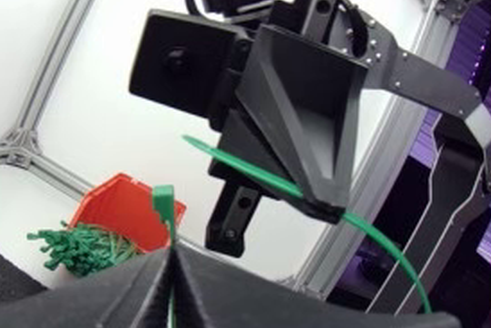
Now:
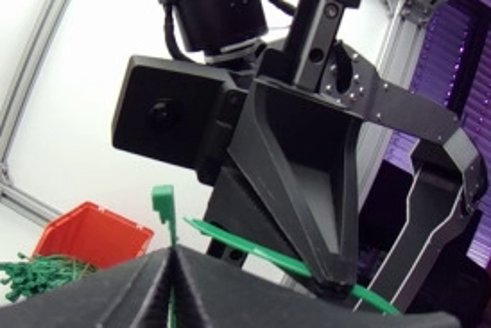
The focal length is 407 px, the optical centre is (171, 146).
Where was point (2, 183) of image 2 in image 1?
[31, 151]
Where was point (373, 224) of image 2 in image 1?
[388, 214]
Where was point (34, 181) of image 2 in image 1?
[65, 151]
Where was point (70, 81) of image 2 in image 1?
[106, 52]
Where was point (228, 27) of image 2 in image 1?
moved
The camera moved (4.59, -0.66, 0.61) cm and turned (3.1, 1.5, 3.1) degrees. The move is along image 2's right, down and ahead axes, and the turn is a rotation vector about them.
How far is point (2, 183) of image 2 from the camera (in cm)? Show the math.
Match in image 1: (31, 151)
Lens distortion: too large to triangulate
Depth: about 88.7 cm
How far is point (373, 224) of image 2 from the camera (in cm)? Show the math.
Match in image 1: (388, 214)
Lens distortion: too large to triangulate
Depth: about 145.1 cm
